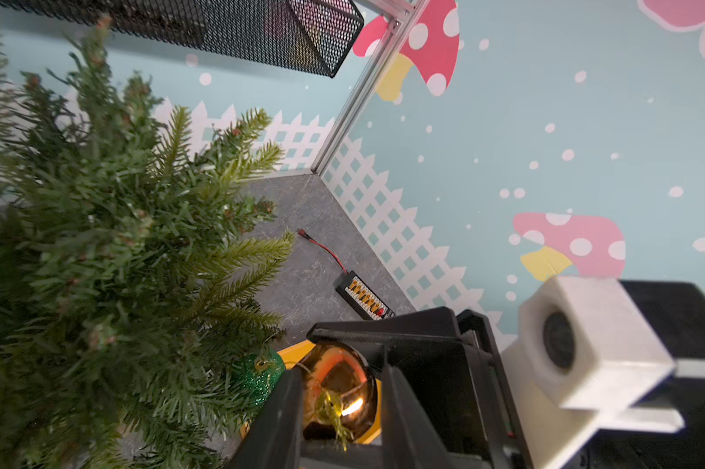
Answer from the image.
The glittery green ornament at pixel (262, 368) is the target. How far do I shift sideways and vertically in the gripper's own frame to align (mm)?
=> 60 millimetres left / 98 millimetres down.
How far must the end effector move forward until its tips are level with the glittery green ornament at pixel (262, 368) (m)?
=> 0.107 metres.
